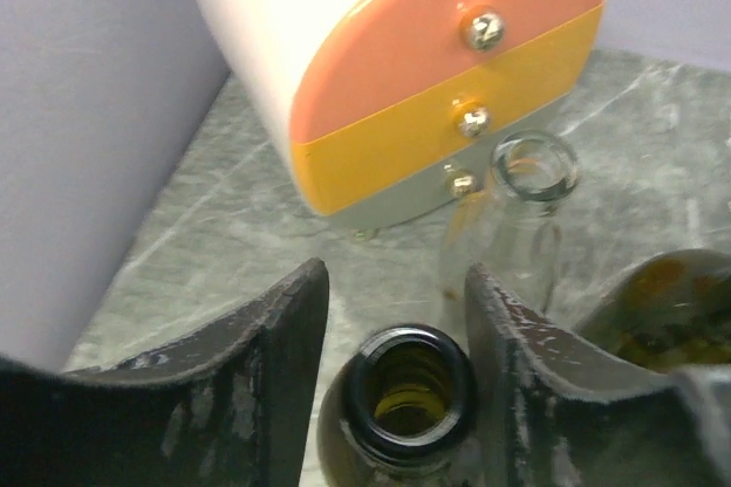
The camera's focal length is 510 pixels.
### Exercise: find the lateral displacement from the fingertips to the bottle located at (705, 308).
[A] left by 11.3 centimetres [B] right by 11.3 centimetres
B

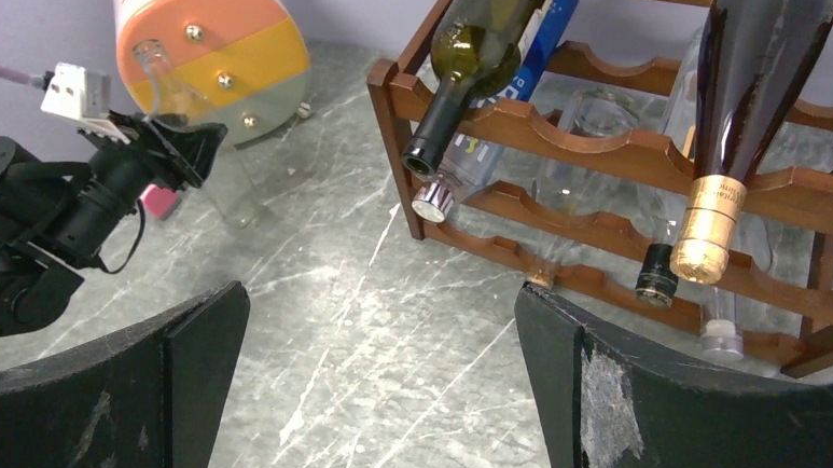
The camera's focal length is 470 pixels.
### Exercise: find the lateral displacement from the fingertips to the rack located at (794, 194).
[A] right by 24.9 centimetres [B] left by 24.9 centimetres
A

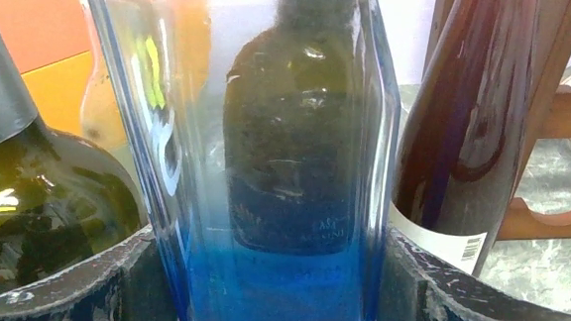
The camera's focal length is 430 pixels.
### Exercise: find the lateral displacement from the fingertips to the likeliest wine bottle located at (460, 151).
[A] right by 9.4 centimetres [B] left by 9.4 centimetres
A

